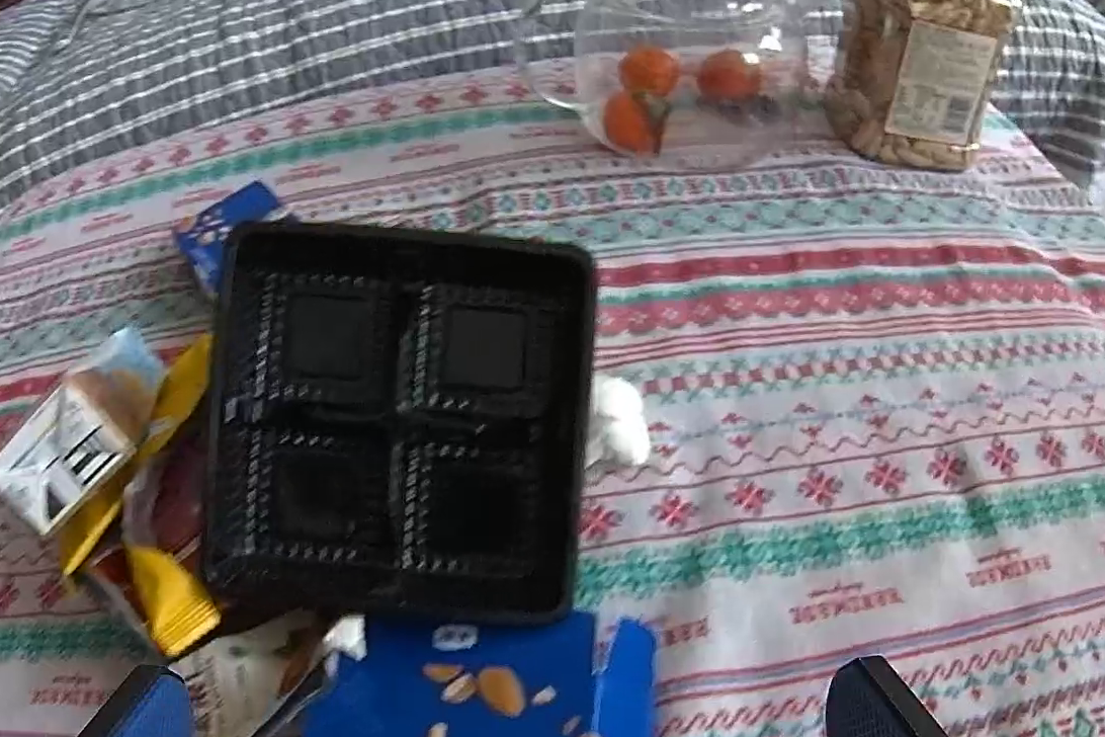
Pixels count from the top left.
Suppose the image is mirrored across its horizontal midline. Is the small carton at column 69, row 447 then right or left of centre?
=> left
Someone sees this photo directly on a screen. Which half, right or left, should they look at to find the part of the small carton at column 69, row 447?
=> left
